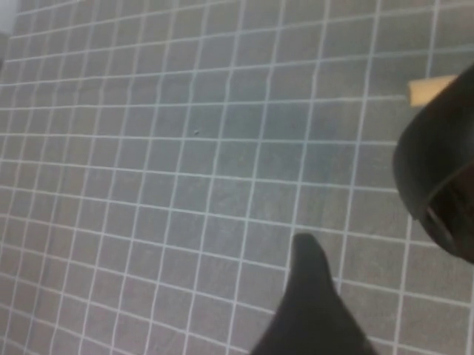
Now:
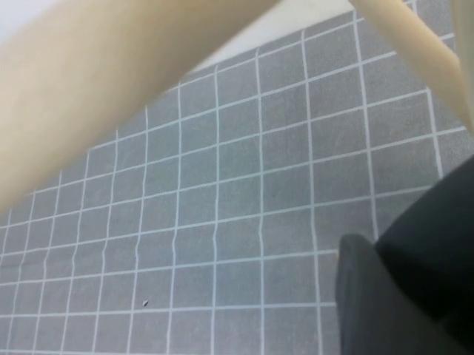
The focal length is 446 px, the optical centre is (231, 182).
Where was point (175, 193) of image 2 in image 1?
[234, 35]
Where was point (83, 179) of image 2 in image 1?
[141, 14]
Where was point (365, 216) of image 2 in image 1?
[419, 68]
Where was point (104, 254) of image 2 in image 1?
[159, 87]
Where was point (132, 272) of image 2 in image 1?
[185, 105]
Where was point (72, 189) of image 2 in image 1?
[130, 23]
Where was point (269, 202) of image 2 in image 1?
[327, 49]
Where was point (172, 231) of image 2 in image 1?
[228, 71]
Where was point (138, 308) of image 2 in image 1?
[188, 136]
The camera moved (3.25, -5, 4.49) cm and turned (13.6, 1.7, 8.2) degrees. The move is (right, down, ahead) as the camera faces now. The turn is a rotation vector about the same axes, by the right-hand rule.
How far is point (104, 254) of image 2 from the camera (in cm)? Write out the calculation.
Match in image 1: (159, 87)
Lens distortion: small
With the camera's turn undone = (159, 87) rotated by (-13.6, -1.7, -8.2) degrees = (142, 206)
Parallax in y = 206 - 254 = -48 px
Pixels from centre = 206 - 182 = 24 px
Depth = (focal length * move down - pixels from centre * move ahead) / parallax = (446 * (-5) - 24 * 4.49) / (-48) = (-2230 - 107.76) / (-48) = -2337.76 / (-48) = 48.7 cm
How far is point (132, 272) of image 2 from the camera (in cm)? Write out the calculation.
Match in image 1: (185, 105)
Lens distortion: small
With the camera's turn undone = (185, 105) rotated by (-13.6, -1.7, -8.2) degrees = (169, 219)
Parallax in y = 219 - 272 = -53 px
Pixels from centre = 219 - 182 = 37 px
Depth = (focal length * move down - pixels from centre * move ahead) / parallax = (446 * (-5) - 37 * 4.49) / (-53) = (-2230 - 166.13) / (-53) = -2396.13 / (-53) = 45.2 cm
